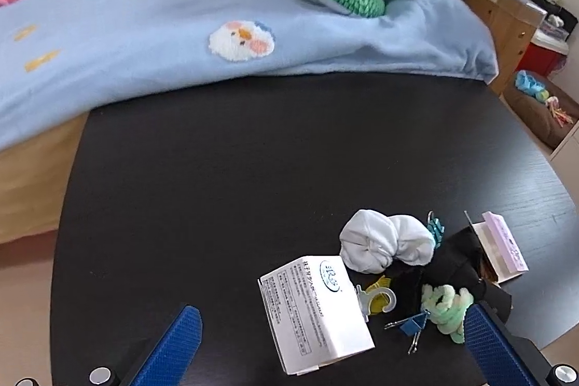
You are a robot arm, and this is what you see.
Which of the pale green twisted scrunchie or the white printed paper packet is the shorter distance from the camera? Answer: white printed paper packet
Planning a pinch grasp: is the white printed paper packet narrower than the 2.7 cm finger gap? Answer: No
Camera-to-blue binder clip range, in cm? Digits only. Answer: 21
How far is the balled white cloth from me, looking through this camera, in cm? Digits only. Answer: 23
